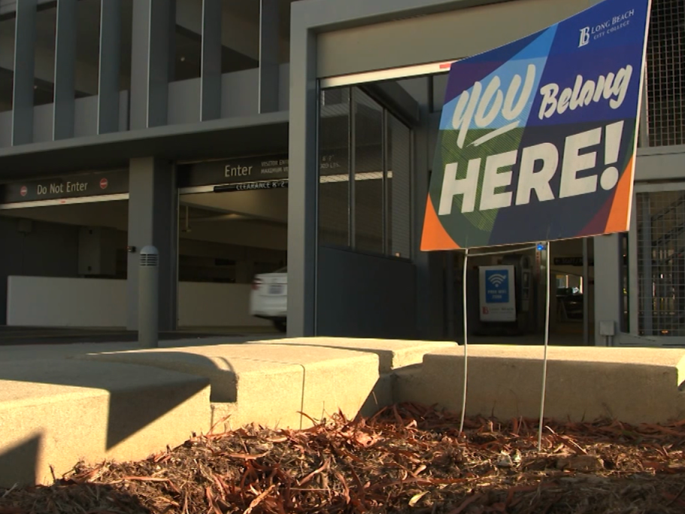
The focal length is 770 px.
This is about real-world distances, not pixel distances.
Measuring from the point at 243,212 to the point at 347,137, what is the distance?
720cm

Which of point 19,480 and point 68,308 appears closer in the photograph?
point 19,480

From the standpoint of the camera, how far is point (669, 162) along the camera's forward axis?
839cm

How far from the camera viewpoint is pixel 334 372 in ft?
14.2

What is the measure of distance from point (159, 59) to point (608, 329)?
10386 mm

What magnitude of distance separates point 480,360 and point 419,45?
598 cm

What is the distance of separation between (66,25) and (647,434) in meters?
15.2

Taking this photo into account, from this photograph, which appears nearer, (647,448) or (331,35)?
(647,448)

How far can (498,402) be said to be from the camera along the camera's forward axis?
4565 mm

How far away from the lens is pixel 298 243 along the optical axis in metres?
9.66

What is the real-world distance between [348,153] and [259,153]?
397 cm

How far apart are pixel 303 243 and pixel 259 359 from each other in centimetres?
539

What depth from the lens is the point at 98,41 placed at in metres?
18.9

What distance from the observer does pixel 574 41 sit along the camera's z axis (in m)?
4.09

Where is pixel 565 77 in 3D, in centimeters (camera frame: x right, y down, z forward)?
(116, -93, 407)

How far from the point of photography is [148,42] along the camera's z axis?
49.0 ft

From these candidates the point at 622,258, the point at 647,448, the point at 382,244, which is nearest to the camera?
the point at 647,448

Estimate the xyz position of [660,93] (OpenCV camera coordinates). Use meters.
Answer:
(3.45, -1.77, 8.58)

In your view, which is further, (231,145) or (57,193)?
(57,193)

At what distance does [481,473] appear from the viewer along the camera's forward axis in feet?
10.9

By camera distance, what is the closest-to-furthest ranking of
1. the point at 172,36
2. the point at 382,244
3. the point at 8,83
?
the point at 382,244 → the point at 172,36 → the point at 8,83

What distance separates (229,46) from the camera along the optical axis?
17.4m

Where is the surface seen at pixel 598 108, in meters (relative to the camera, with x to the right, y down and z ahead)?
(1.26, -0.73, 3.86)
